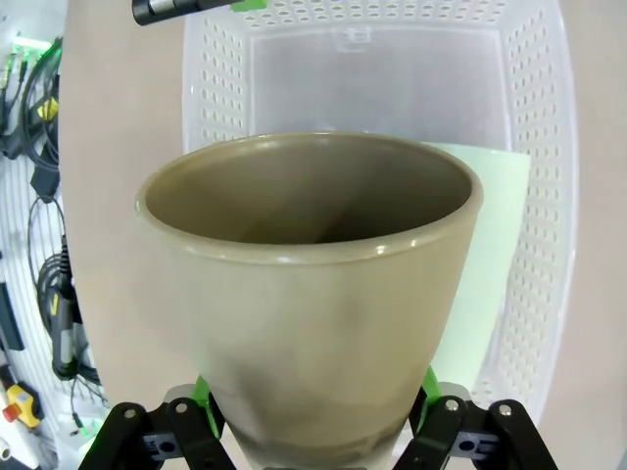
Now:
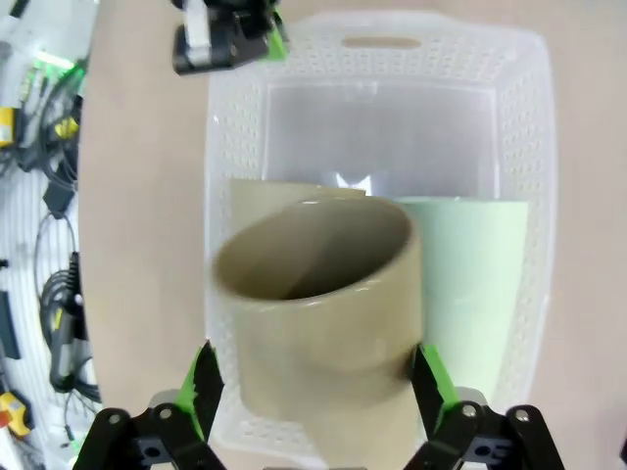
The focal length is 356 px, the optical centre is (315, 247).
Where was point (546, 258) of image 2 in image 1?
[568, 213]
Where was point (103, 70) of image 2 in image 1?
[77, 43]
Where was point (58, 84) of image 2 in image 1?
[37, 67]
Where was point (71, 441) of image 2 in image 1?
[79, 428]
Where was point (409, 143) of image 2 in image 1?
[409, 90]
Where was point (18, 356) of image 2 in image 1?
[21, 347]
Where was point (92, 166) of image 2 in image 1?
[72, 143]
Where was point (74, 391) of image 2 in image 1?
[79, 376]
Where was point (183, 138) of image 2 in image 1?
[163, 103]
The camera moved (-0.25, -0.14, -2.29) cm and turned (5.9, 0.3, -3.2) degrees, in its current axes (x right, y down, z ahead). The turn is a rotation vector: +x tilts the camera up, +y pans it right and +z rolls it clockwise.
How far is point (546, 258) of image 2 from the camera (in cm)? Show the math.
In image 1: (568, 213)
Lens distortion: too large to triangulate
Depth by eye ≈ 17.4 cm
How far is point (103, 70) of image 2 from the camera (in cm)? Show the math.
In image 1: (77, 43)
Lens distortion: too large to triangulate
Depth by eye ≈ 29.4 cm
